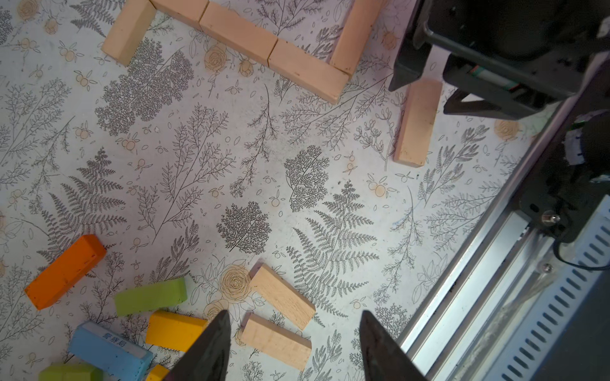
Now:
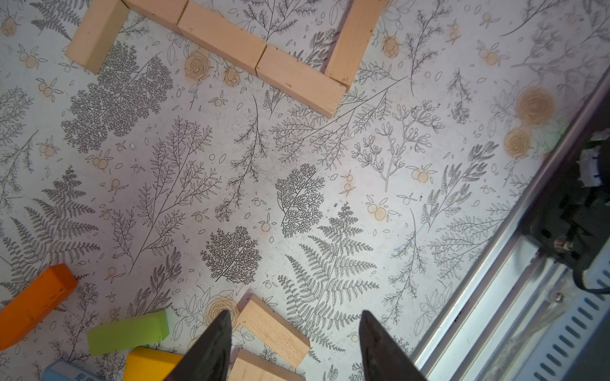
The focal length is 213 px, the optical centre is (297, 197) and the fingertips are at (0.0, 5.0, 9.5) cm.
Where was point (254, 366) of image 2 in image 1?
[264, 327]
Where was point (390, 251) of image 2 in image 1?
[389, 225]
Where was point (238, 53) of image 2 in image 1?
[252, 46]
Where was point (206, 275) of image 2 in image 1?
[221, 246]
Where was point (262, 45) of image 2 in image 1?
[273, 39]
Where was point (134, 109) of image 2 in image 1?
[159, 96]
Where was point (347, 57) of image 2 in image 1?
[349, 50]
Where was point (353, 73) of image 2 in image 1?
[355, 63]
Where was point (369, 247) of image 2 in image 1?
[370, 221]
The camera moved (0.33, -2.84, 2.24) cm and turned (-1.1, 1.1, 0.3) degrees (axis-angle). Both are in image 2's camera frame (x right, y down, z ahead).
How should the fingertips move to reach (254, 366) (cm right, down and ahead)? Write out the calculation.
Same point in image 1: (264, 327)
Lens distortion: small
Without the rotation = (264, 327) rotated by (1.1, -1.1, -0.3) degrees = (261, 322)
Disparity in y = 322 - 366 = -44 px
Pixels from centre = 322 - 197 = 125 px
Depth = (focal length · move down - pixels from centre · move ahead) / disparity = (213 · (-2.84) - 125 · 2.24) / (-44) = (-604.92 - 280) / (-44) = -884.92 / (-44) = 20.1 cm
Right of the camera ≈ -4.0 cm
Down from the camera ≈ 14.9 cm
From the fingertips = (right, down, depth) - fingertips = (-4.0, 14.9, 20.1) - (0.0, 5.0, 9.5) = (-4.0, 9.9, 10.6) cm
Would closing now pinch that exact spot? no
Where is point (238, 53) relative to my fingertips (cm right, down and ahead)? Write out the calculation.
Same point in image 1: (252, 46)
Lens distortion: small, but non-square pixels can throw off triangulation
Depth ≈ 21.5 cm
Right of the camera ≈ -5.9 cm
Down from the camera ≈ -13.6 cm
From the fingertips = (right, down, depth) - fingertips = (-5.9, -13.6, 21.5) - (0.0, 5.0, 9.5) = (-5.9, -18.6, 12.0) cm
Would closing now pinch that exact spot? no
